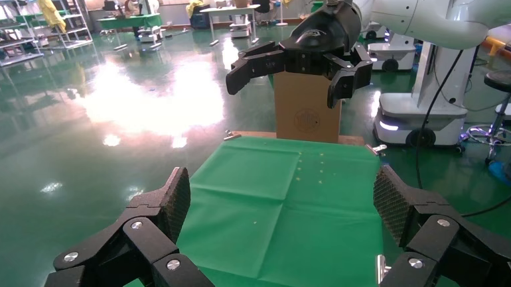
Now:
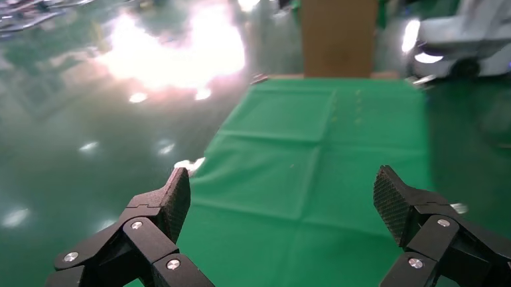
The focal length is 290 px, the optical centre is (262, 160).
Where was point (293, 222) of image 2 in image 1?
[250, 280]
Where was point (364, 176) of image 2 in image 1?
[322, 236]
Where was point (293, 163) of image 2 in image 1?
[256, 219]
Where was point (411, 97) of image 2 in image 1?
[370, 162]
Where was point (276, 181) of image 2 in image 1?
[237, 237]
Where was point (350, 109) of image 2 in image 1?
[314, 170]
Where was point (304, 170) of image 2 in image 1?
[266, 227]
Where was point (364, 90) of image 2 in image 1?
[327, 153]
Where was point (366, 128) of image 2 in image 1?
[327, 190]
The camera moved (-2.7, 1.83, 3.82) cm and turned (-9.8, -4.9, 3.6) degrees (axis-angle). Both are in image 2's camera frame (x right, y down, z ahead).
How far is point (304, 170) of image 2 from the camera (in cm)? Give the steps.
Same point in image 1: (266, 227)
Lens distortion: small
Corrected for the turn = (266, 227) rotated by (9.8, 4.9, -3.6) degrees = (293, 175)
Parallax in x = 293 − 304 = -11 px
Pixels from centre = 293 − 262 = 31 px
Depth = (focal length × move right − pixels from centre × move ahead) / parallax = (290 × (-2.7) − 31 × 3.82) / (-11) = (-783 − 118.42) / (-11) = -901.42 / (-11) = 81.9 cm
